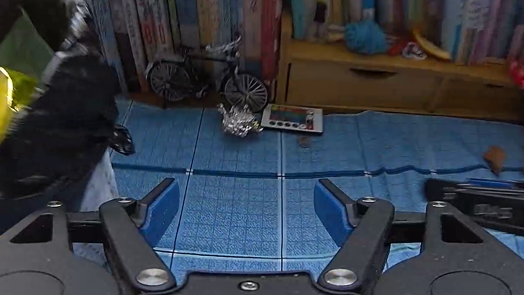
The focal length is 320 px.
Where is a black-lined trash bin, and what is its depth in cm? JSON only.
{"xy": [49, 111], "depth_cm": 12.3}
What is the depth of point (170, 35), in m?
0.435
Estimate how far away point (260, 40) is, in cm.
41.5
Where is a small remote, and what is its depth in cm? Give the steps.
Pixel: (292, 120)
Endpoints: (262, 115), (323, 122)
Apparent span = sqrt((323 - 262)**2 + (122 - 115)**2) = 61 px
True span ~ 8.6 cm
Distance = focal length * true span / apparent span = 320 * 8.6 / 61 = 45.1 cm
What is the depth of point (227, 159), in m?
0.399
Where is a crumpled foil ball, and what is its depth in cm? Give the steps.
Pixel: (238, 122)
Endpoints: (222, 119), (259, 123)
Apparent span = sqrt((259 - 222)**2 + (123 - 119)**2) = 37 px
True span ~ 5.0 cm
Distance = focal length * true span / apparent span = 320 * 5.0 / 37 = 43.2 cm
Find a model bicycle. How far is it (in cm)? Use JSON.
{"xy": [204, 81], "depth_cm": 45.5}
